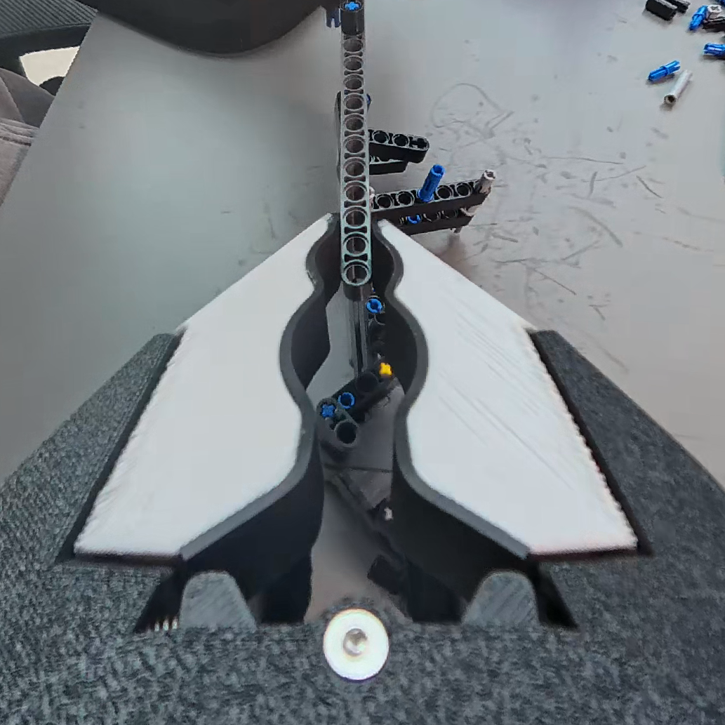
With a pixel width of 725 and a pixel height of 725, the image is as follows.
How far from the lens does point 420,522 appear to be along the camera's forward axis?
7.6cm

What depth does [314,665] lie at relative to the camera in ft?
0.180

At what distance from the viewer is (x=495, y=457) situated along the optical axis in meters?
0.077

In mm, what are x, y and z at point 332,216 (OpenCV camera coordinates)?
(-7, -38, 137)

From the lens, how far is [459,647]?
56mm

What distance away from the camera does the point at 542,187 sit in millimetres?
250

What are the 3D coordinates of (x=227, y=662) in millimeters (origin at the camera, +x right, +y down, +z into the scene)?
(-12, 26, 55)

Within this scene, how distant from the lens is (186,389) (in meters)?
0.086

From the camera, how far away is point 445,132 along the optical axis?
0.871 feet

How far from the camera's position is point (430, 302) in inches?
4.05

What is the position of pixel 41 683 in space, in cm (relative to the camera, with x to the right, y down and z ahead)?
(-2.8, 2.7, 5.4)

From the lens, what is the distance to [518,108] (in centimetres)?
26.9
